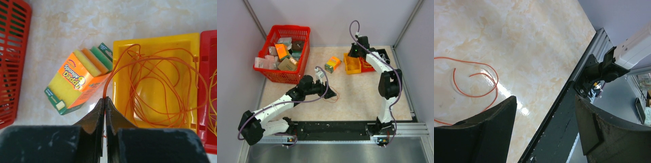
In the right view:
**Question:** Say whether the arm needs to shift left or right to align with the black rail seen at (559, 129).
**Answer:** right

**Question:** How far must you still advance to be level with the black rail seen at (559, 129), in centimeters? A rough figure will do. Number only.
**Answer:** 6

